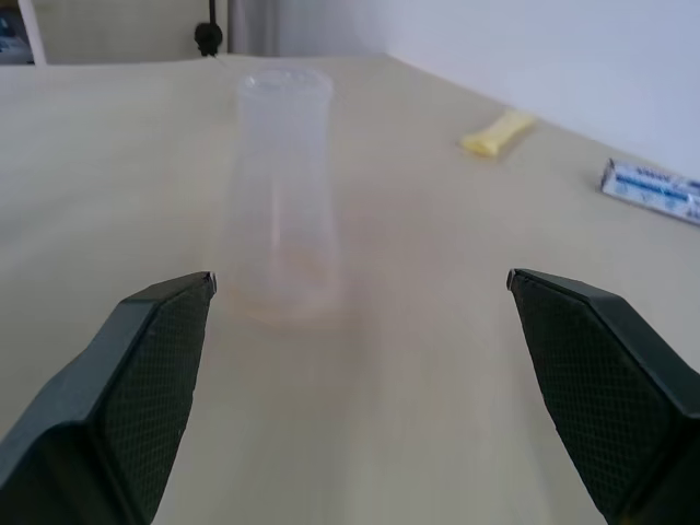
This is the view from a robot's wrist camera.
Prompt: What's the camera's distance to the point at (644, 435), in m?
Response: roughly 0.061 m

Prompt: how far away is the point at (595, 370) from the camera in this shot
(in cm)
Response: roughly 7.0 cm

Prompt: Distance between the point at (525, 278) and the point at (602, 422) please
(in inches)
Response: roughly 1.4 in

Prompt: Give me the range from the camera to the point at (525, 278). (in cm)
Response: roughly 9.8 cm

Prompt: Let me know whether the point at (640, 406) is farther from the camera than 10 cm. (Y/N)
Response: N

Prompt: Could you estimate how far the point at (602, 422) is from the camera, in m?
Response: roughly 0.069 m

